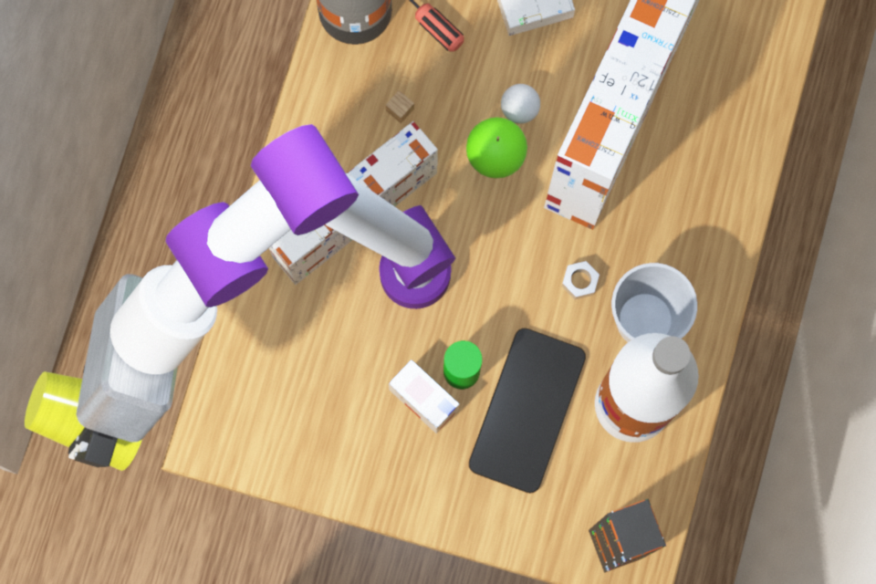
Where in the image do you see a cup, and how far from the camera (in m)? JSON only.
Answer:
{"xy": [653, 302], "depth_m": 1.910}

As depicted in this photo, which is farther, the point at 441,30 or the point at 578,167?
the point at 441,30

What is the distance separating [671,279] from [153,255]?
3.744 ft

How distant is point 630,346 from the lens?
5.601 feet

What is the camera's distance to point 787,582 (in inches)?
90.30

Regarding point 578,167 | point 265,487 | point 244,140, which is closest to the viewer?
point 578,167

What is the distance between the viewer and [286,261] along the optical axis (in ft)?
5.992

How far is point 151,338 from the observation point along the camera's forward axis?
1.473 m

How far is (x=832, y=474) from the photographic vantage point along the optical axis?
219.8 cm

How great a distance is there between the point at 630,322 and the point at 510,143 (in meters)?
0.213

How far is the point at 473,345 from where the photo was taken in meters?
1.828

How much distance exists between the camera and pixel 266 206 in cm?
136.0

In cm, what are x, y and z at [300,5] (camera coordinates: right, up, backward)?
(-20.6, 42.8, -287.8)

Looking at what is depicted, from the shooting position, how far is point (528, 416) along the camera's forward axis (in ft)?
6.177

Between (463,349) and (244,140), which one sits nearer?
(463,349)

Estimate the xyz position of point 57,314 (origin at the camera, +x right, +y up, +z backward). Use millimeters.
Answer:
(-536, -31, -2702)

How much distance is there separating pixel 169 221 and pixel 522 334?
1.040 m

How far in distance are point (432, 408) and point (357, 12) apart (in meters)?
0.391

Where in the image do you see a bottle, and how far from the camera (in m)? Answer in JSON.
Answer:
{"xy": [646, 387], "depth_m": 1.670}
